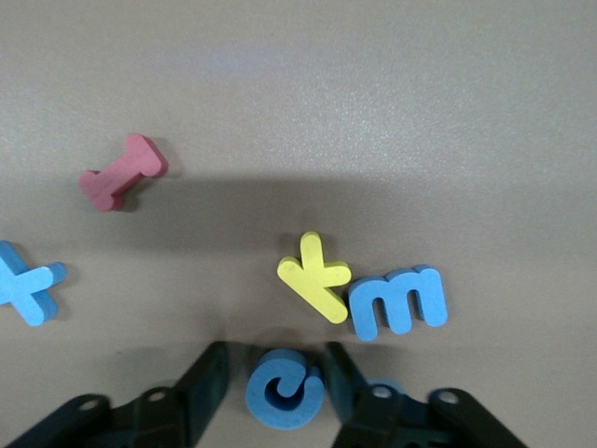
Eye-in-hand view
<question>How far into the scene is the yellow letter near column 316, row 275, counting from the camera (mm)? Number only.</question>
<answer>137</answer>
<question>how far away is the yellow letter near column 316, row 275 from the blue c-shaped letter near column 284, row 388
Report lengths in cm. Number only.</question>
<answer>4.8</answer>
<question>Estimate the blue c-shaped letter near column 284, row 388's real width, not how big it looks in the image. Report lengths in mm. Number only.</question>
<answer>30</answer>
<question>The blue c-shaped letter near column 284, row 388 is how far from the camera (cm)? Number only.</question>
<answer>14.3</answer>
